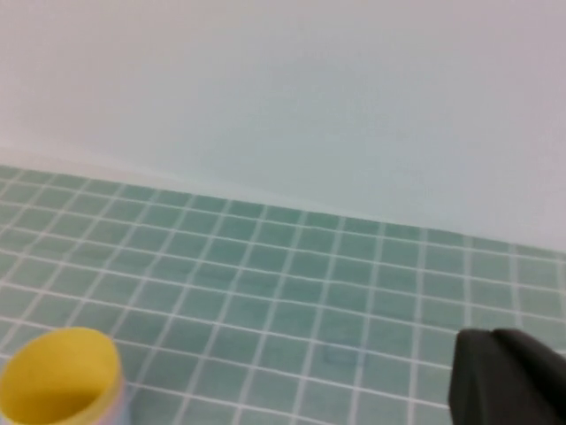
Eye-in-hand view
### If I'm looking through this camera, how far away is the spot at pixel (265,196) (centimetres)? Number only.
66.7

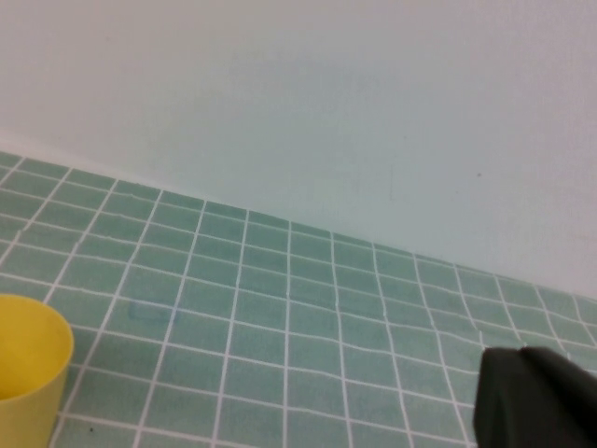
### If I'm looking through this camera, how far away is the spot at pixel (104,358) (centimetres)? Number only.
41.1

